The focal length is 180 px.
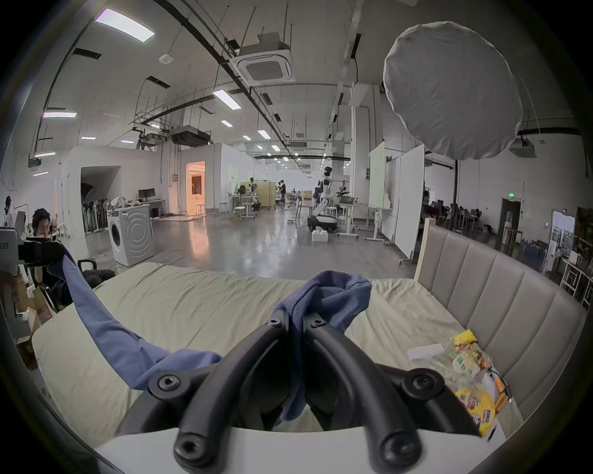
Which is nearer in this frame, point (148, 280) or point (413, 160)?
point (148, 280)

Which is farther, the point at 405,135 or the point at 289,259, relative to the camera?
the point at 405,135

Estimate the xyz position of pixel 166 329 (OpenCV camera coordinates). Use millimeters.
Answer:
(-497, 353, 487)

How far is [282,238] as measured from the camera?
3665 millimetres

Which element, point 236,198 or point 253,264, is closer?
point 253,264

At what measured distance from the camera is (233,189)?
706.7cm

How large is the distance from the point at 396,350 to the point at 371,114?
6636 millimetres

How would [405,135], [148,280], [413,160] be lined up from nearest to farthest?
[148,280]
[413,160]
[405,135]

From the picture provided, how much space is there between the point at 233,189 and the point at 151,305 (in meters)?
7.19

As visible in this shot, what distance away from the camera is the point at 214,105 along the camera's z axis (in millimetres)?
5130

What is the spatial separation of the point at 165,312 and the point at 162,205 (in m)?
7.66

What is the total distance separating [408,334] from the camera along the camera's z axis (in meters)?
0.51

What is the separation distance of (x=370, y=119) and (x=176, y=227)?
23.292ft

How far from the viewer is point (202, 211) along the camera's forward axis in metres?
6.68

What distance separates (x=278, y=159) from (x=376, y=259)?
6040 millimetres

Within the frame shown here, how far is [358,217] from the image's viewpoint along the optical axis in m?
5.37

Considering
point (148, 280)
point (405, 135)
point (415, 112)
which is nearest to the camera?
point (415, 112)

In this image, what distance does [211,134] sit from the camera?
6.24m

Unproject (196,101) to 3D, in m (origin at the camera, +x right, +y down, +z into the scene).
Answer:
(-2.834, -3.868, 3.431)

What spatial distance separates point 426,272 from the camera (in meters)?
0.81

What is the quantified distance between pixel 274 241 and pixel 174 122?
6.85m

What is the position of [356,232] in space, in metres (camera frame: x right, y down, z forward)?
(1.497, -0.128, 4.230)

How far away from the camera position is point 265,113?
5785 mm
